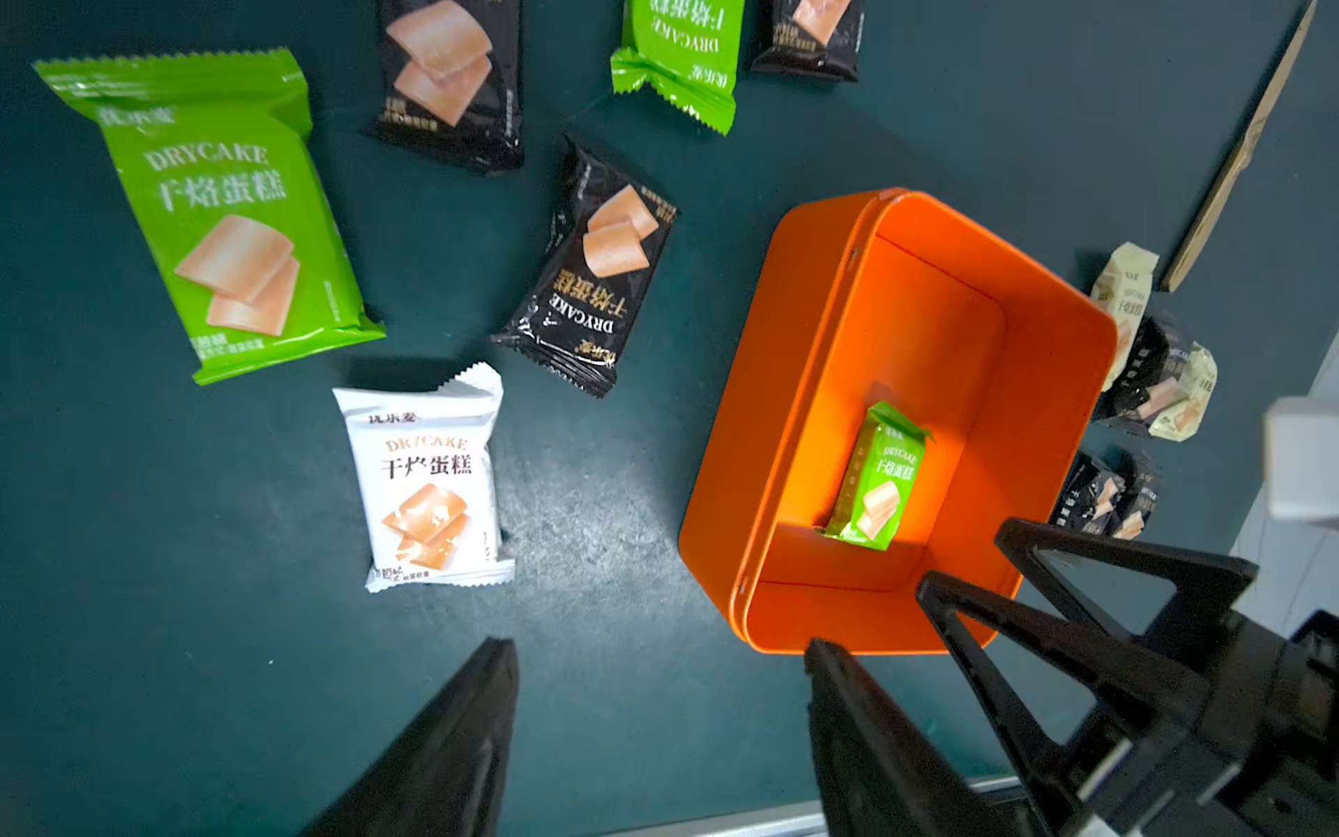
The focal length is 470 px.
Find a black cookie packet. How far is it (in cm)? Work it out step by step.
Pixel: (448, 42)
Opposite edges: (385, 86), (520, 86)
Size in the image = 520 − 385 = 135 px
Physical size ≈ 3.9 cm
Depth = focal length × physical size ÷ size in the image = 470 × 3.9 ÷ 135 = 13.6 cm
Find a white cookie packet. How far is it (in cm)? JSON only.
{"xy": [415, 434], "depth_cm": 16.5}
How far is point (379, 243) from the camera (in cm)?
16.1
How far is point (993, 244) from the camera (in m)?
0.194
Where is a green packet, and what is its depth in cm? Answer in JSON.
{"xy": [202, 120], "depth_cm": 12.9}
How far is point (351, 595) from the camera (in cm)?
18.5
